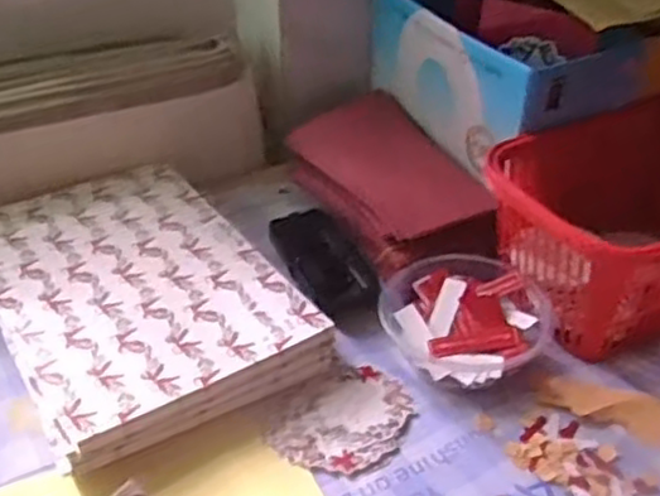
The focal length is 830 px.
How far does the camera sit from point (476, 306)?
1.825 ft

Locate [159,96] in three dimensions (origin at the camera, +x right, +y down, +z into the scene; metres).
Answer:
(-0.142, -0.126, 0.709)

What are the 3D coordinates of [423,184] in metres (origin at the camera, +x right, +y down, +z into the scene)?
(0.072, -0.048, 0.633)

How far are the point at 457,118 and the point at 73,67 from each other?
1.064 feet

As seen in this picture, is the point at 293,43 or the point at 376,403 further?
the point at 293,43

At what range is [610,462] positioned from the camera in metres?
0.494

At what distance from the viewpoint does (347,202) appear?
64.2cm

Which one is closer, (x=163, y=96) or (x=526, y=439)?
(x=526, y=439)

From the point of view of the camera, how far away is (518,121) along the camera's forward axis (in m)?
0.599

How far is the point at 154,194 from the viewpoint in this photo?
26.40 inches

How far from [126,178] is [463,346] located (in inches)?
12.67

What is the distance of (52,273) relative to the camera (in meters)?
0.592

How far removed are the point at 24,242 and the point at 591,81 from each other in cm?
44.4

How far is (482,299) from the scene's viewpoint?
22.06 inches

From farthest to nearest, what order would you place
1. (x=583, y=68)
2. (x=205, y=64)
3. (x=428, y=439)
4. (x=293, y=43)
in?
(x=293, y=43)
(x=205, y=64)
(x=583, y=68)
(x=428, y=439)

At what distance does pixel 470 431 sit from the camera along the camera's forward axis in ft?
1.676

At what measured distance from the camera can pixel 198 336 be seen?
537 mm

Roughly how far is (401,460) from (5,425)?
251 millimetres

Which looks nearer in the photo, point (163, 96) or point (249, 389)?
point (249, 389)

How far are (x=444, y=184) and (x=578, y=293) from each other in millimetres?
145

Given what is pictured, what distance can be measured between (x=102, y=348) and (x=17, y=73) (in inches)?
11.48

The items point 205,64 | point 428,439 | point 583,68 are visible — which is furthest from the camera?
point 205,64

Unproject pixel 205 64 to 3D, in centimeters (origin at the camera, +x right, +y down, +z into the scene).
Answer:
(-10.2, -15.0, 69.7)
